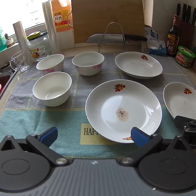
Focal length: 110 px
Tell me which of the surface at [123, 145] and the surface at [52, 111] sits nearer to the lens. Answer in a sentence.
The surface at [123, 145] is closer to the camera.

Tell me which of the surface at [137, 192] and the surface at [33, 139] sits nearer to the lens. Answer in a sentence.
The surface at [137, 192] is closer to the camera.

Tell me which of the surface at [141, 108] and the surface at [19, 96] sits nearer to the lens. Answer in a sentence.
The surface at [141, 108] is closer to the camera.

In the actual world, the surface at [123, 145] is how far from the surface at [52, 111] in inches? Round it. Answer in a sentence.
It's about 8 inches.

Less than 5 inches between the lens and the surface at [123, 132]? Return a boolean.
False

